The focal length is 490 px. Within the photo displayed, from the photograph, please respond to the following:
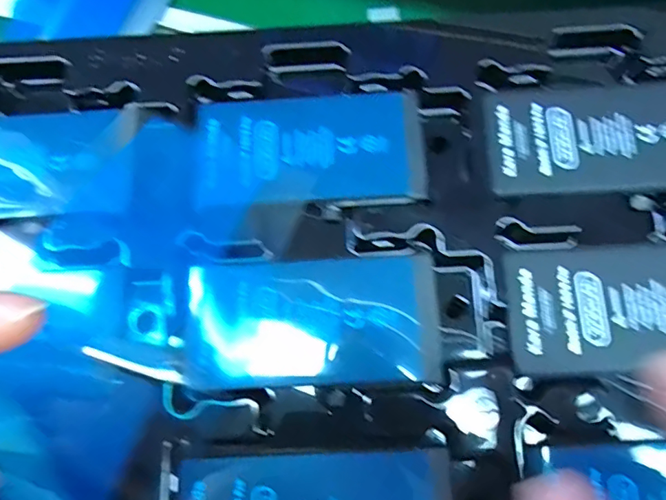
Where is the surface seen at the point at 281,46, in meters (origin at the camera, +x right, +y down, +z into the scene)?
(-0.020, -0.078, 0.191)

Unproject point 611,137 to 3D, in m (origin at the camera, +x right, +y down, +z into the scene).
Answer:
(0.102, -0.041, 0.180)

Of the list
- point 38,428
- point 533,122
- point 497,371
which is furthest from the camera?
point 533,122

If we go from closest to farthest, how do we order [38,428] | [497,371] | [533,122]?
[38,428] < [497,371] < [533,122]

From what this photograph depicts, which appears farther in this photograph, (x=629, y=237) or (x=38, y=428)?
(x=629, y=237)

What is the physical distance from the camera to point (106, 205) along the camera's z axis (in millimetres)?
182

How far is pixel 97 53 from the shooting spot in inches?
7.52

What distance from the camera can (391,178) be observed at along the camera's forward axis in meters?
0.18

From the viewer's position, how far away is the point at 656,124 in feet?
0.59

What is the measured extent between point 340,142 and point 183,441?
0.12 metres

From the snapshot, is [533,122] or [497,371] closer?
[497,371]

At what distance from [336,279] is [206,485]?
78 mm

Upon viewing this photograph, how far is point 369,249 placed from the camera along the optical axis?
0.577 feet

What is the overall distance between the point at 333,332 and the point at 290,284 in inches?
0.87

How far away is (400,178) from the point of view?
180 mm

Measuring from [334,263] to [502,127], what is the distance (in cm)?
8.1

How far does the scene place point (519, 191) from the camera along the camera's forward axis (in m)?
0.18

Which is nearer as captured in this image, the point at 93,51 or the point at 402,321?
the point at 402,321

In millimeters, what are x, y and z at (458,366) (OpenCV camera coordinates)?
(41, 38, 163)

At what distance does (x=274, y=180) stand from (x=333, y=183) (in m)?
0.02

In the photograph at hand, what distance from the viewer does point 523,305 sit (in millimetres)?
166

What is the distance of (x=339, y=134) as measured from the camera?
7.29 inches
